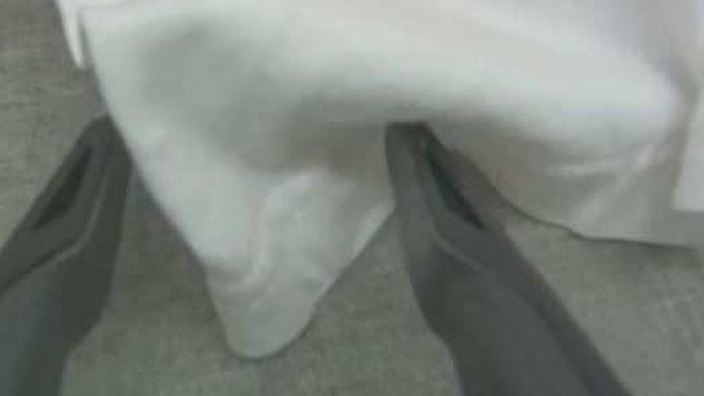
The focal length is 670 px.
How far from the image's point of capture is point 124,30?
80 mm

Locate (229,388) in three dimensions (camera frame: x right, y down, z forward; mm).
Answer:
(-18, 28, 102)

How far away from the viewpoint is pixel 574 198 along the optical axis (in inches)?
4.63

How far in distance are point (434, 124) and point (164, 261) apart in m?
0.048

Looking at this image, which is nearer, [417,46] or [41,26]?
[417,46]

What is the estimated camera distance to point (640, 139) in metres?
0.111

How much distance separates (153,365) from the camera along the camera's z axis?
10.1cm

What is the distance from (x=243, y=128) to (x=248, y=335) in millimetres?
31

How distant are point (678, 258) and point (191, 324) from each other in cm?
8.4

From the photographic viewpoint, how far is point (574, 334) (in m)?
0.074

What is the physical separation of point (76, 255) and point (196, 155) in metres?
0.022

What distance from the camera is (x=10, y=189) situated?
0.107 meters

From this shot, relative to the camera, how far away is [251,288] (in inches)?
3.87

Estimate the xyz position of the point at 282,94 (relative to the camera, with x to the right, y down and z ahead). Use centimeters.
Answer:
(-1.0, -1.4, 9.1)

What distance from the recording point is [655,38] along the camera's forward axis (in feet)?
0.373

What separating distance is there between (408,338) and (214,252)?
0.116 ft

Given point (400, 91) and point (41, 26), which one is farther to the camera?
point (41, 26)

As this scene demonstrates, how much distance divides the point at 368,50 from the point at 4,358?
0.192 ft

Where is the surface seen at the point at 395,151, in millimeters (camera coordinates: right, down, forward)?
(6, -7, 100)

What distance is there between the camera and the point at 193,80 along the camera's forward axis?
8.7cm
